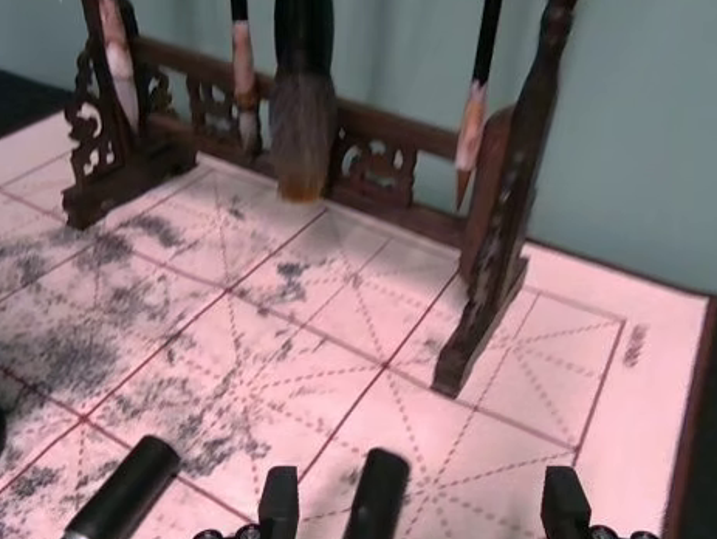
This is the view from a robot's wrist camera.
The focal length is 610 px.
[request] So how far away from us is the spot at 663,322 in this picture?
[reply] About 33.2 cm.
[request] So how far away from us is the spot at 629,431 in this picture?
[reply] About 27.5 cm.
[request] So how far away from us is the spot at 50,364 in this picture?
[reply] About 30.3 cm.
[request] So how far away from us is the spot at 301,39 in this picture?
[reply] About 26.3 cm.
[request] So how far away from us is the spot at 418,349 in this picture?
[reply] About 31.6 cm.
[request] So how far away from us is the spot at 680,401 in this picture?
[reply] About 28.8 cm.
